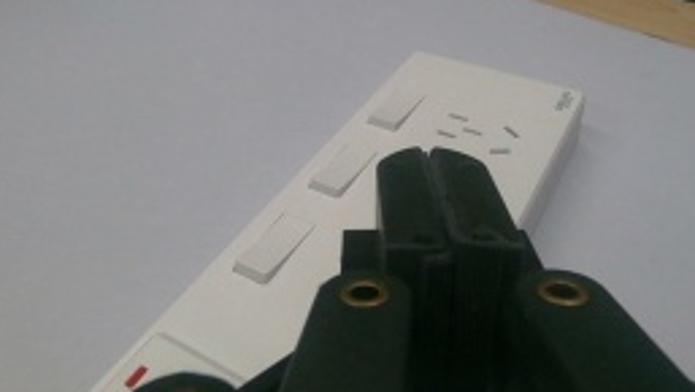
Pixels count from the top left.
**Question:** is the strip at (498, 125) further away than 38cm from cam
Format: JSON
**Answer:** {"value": false}

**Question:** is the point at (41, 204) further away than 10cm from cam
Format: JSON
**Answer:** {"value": true}

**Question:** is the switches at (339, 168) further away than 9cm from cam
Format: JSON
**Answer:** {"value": true}

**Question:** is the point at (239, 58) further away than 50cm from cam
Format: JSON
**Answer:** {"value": false}

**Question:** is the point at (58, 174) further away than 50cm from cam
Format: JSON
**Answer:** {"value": false}

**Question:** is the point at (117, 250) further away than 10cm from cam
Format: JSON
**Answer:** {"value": true}

